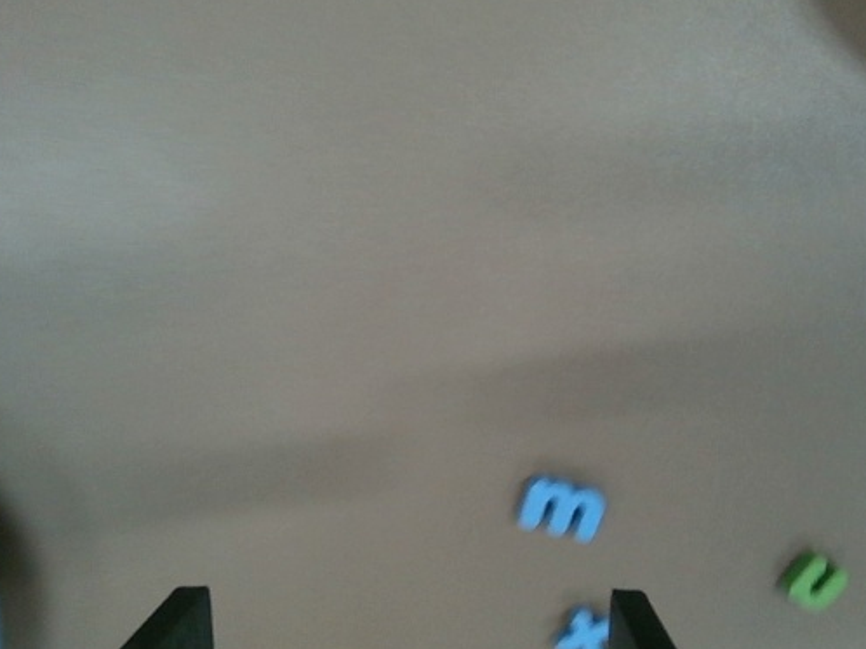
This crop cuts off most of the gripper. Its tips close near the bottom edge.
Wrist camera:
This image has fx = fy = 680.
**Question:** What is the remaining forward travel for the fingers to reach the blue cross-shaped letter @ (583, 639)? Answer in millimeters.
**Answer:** 162 millimeters

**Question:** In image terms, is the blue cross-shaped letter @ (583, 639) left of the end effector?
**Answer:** no

